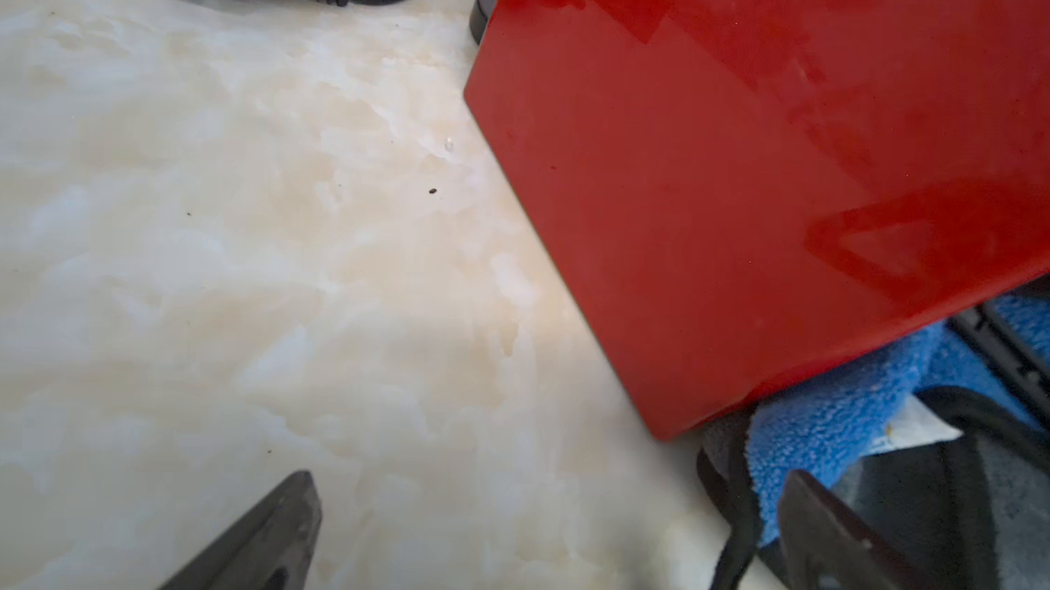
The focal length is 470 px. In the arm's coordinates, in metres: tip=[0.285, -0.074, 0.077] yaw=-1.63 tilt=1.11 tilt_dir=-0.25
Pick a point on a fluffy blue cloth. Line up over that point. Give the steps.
Fluffy blue cloth: pixel (830, 416)
Spot straight below the gripper: (474, 528)
Offset right in the picture ≈ 0.076 m
Offset up in the picture ≈ 0.021 m
Picture right, in the arm's axes = (cos(yaw), sin(yaw)) = (cos(-1.63), sin(-1.63)) = (-0.059, -0.998)
Picture up, in the arm's axes = (-sin(yaw), cos(yaw)) = (0.998, -0.059)
Move = offset right × picture right + offset up × picture up = 0.076 × (-0.059, -0.998) + 0.021 × (0.998, -0.059) = (0.016, -0.077) m
New position = tip + move = (0.285, -0.074) + (0.016, -0.077) = (0.301, -0.151) m
Distance to move = √(0.016² + (-0.077)²) = 0.079 m
Lined up already (within 0.02 m)? 0.079 ≥ 0.02, so no
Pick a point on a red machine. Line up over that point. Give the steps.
Red machine: pixel (848, 77)
Spot straight below the gripper: (474, 528)
Offset right in the picture ≈ 0.047 m
Offset up in the picture ≈ 0.073 m
Picture right, in the arm's axes = (cos(yaw), sin(yaw)) = (cos(-1.63), sin(-1.63)) = (-0.059, -0.998)
Picture up, in the arm's axes = (-sin(yaw), cos(yaw)) = (0.998, -0.059)
Move = offset right × picture right + offset up × picture up = 0.047 × (-0.059, -0.998) + 0.073 × (0.998, -0.059) = (0.070, -0.051) m
New position = tip + move = (0.285, -0.074) + (0.070, -0.051) = (0.355, -0.125) m
Distance to move = √(0.070² + (-0.051)²) = 0.087 m
Lined up already (within 0.02 m)? 0.087 ≥ 0.02, so no
